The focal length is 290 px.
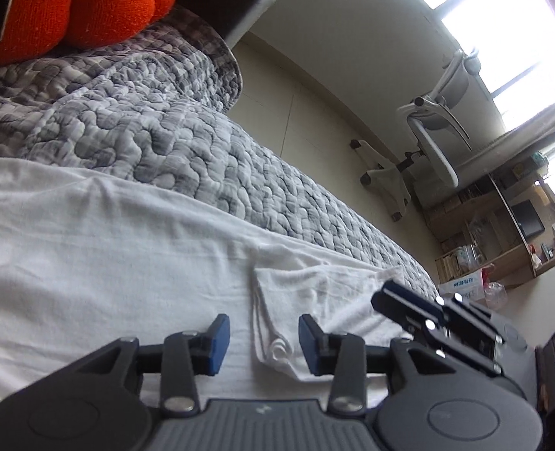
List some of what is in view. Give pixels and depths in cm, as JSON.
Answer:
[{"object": "white garment", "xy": [95, 245], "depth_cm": 12.5}, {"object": "office chair", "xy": [433, 153], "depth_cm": 137.6}]

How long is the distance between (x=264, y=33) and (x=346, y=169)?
1086 mm

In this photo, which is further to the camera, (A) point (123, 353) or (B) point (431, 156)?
(B) point (431, 156)

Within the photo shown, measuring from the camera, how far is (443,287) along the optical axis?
5.400ft

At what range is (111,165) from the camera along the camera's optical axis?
162 mm

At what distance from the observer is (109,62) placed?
8.45 inches

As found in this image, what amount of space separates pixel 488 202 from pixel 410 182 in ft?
2.371

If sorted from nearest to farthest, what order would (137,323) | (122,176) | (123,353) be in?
(123,353) < (137,323) < (122,176)

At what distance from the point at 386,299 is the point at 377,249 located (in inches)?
7.09

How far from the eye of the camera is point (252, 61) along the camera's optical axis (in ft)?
5.058

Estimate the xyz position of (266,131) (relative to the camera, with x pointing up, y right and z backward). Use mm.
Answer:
(407, -43, -1185)

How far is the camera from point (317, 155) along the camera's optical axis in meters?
1.368

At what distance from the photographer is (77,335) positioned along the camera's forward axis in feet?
0.333

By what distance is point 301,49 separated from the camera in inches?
65.93

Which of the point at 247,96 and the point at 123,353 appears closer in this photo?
the point at 123,353

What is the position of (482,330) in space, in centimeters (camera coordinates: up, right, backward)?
(-7.5, 16.0, -16.8)

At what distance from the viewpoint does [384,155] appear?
2.158 meters

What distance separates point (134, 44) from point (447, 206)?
2.360 m
